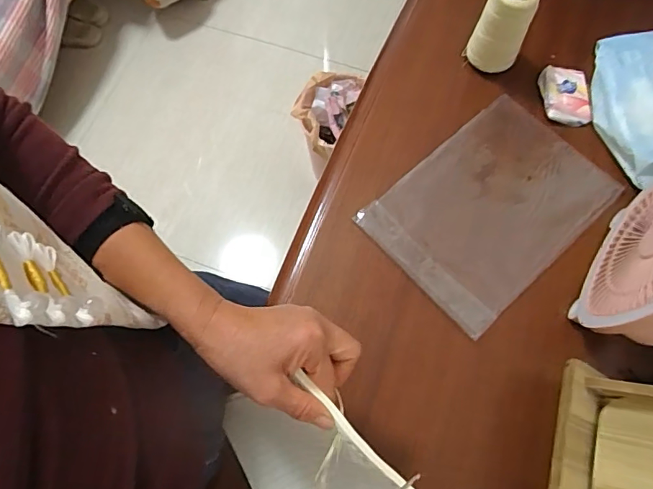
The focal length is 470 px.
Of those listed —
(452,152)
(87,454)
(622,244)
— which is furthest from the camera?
(452,152)

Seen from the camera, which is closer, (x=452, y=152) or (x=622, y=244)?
(x=622, y=244)

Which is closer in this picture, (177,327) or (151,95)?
(177,327)

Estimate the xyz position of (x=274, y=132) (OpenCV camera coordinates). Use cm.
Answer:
(-17.4, -37.4, 158.0)

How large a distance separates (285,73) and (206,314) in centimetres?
148.9

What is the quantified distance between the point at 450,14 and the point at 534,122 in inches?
7.83

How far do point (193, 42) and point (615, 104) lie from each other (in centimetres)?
157.9

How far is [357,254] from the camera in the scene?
1.745 feet

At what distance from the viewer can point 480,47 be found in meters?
0.581

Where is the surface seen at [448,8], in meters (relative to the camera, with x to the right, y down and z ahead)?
(0.168, -0.327, 0.656)

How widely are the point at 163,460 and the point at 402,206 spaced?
0.364 metres

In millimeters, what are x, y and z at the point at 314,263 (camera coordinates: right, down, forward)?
(-14, 21, 533)

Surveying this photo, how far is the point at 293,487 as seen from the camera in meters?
0.435

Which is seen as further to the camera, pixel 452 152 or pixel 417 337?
pixel 452 152

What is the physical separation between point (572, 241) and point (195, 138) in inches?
52.40

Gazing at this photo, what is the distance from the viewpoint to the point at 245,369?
12.42 inches

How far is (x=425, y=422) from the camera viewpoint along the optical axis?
486 mm

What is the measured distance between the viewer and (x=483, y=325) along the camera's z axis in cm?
49.9

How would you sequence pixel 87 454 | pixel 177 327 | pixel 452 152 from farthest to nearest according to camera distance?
1. pixel 452 152
2. pixel 177 327
3. pixel 87 454

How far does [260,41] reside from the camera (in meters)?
1.744

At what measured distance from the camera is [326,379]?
34.8 centimetres

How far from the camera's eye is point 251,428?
1.450 feet

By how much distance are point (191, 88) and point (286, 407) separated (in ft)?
5.146
